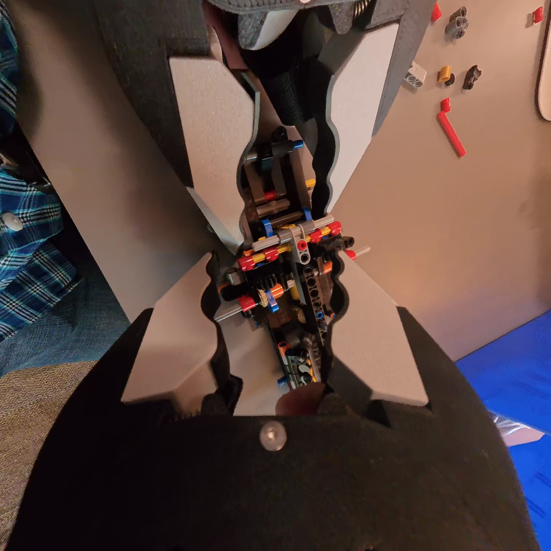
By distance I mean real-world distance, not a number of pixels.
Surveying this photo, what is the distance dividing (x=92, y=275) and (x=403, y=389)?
0.993 feet

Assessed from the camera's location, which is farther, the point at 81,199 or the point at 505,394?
the point at 505,394

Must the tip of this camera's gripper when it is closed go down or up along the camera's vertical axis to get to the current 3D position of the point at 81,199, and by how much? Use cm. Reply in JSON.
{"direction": "up", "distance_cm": 2.6}

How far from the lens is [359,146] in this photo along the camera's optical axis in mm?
111

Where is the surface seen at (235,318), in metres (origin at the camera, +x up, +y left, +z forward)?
(-0.031, 0.029, 0.169)

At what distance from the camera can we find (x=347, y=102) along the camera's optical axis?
9.2 centimetres

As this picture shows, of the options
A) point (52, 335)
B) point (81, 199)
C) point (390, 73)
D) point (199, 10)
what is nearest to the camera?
point (199, 10)

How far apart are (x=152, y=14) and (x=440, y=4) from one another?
0.244 meters

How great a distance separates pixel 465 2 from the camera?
18.4cm

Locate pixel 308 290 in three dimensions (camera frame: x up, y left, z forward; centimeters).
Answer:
(-1.0, -2.1, 14.8)

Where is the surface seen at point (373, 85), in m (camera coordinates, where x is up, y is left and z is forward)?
(0.074, -0.038, 0.090)

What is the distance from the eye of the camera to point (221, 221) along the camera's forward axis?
114mm

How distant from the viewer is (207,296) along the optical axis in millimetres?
97

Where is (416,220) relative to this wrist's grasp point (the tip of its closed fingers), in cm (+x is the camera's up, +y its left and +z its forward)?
(3.6, -13.0, 6.2)

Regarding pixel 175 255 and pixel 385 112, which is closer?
pixel 385 112

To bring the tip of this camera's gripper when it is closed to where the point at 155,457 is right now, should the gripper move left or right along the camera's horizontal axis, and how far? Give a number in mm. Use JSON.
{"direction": "left", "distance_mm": 24}

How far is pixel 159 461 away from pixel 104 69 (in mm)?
169

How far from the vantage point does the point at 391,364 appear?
0.226 feet

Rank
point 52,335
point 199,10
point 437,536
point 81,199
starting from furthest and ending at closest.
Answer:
point 52,335, point 81,199, point 199,10, point 437,536

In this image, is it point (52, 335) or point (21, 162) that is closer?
point (21, 162)

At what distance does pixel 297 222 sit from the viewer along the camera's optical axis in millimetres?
147

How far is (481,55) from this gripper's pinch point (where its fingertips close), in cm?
25.6

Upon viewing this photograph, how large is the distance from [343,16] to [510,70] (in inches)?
10.81

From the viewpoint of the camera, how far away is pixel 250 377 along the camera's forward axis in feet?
0.602

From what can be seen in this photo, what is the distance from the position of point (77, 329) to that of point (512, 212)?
50.6 centimetres

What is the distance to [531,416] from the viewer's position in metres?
0.194

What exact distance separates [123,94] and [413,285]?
26.5cm
